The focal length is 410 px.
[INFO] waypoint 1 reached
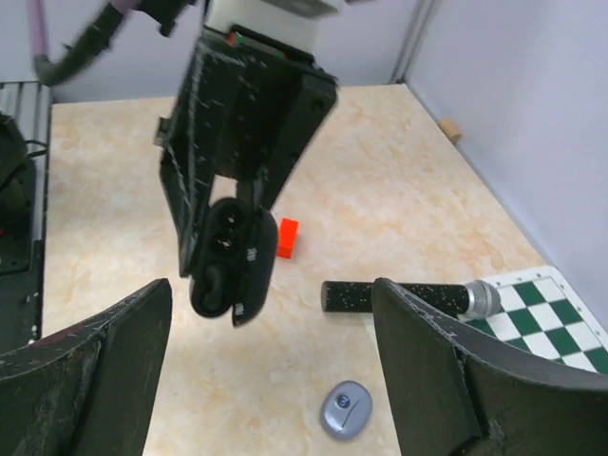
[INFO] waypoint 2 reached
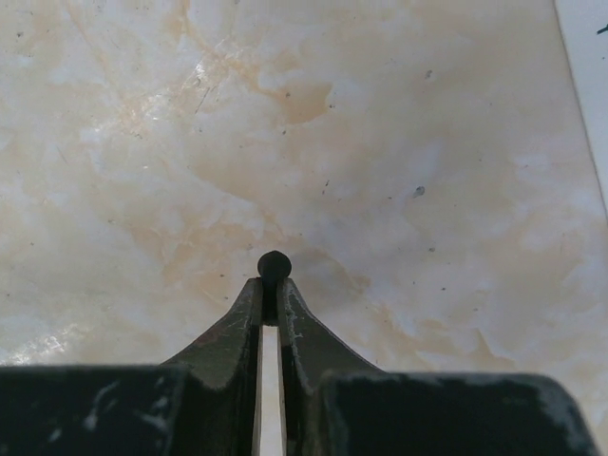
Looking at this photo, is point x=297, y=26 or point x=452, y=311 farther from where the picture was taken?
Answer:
Point x=452, y=311.
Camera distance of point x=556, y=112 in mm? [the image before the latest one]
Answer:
636 mm.
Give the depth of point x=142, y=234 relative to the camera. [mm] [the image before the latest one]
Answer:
550 mm.
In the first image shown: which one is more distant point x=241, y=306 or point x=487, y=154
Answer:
Point x=487, y=154.
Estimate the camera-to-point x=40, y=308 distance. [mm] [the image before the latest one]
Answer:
465 mm.
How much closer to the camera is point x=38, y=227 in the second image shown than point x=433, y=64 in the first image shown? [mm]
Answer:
705 mm.
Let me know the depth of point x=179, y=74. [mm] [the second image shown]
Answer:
150 mm.
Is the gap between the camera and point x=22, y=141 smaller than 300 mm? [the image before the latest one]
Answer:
No.
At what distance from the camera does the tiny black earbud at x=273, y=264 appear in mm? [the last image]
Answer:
154 mm.
